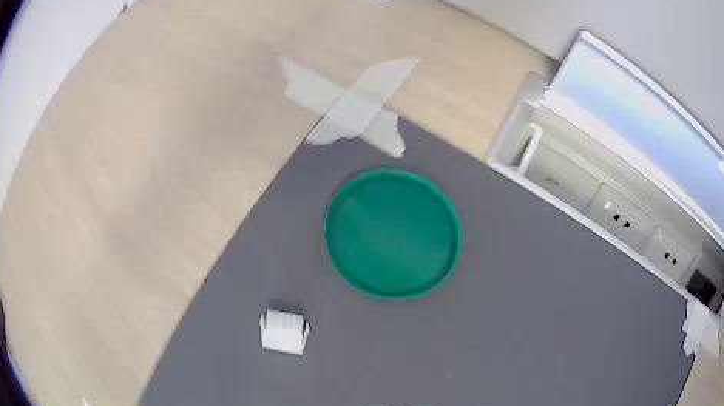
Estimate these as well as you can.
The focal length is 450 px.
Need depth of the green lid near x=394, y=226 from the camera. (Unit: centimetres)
Approx. 28.3 cm.

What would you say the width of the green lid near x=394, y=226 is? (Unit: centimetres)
Approx. 8.5 cm.

